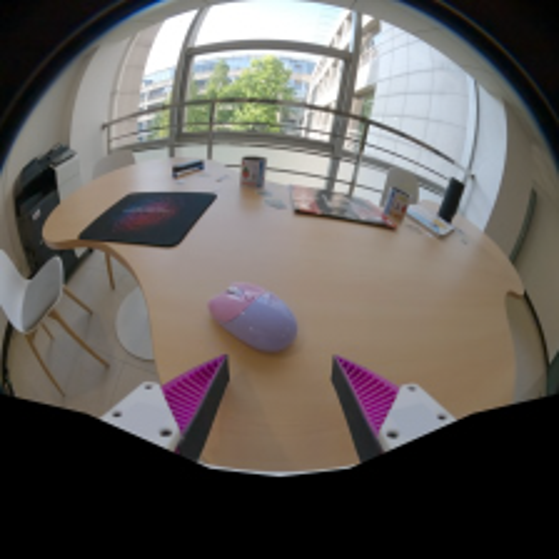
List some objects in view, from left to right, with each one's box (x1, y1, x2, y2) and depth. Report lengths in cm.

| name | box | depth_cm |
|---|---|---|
| black mouse pad | [80, 192, 217, 247] | 39.0 |
| purple computer mouse | [210, 282, 297, 352] | 20.9 |
| mug | [240, 157, 267, 187] | 54.1 |
| magazine | [292, 185, 397, 230] | 53.0 |
| white chair | [379, 167, 419, 207] | 133.0 |
| mug | [384, 187, 409, 220] | 54.3 |
| magazine | [407, 205, 454, 237] | 65.0 |
| black cylindrical speaker | [439, 177, 464, 222] | 69.7 |

